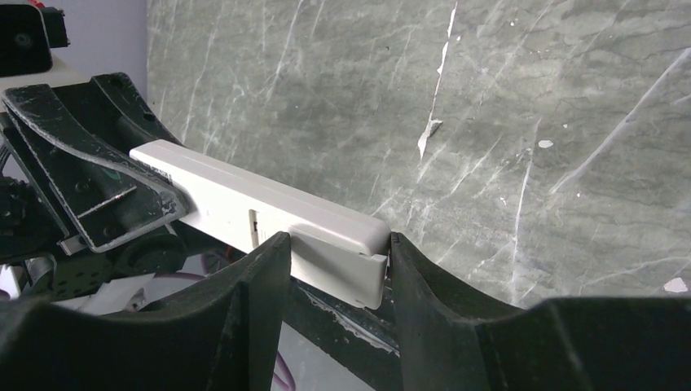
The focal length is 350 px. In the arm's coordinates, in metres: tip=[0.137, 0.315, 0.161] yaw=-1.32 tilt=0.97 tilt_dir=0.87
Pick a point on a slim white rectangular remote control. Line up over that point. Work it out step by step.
Slim white rectangular remote control: at (269, 213)
Spot straight below the gripper: (338, 238)
Offset right in the image ≈ -0.025 m
Offset up in the image ≈ 0.010 m
Image right, in the arm's axes = (cos(yaw), sin(yaw)) = (cos(-1.32), sin(-1.32)) = (0.248, -0.969)
Image up, in the arm's axes = (-sin(yaw), cos(yaw)) = (0.969, 0.248)
Move = offset right · image right + offset up · image up = -0.025 · (0.248, -0.969) + 0.010 · (0.969, 0.248) = (0.003, 0.027) m
Goal = tip + move = (0.137, 0.315) + (0.003, 0.027) = (0.140, 0.342) m
Distance to move = √(0.003² + 0.027²) = 0.027 m
Lined up already (within 0.02 m)? 0.027 ≥ 0.02, so no
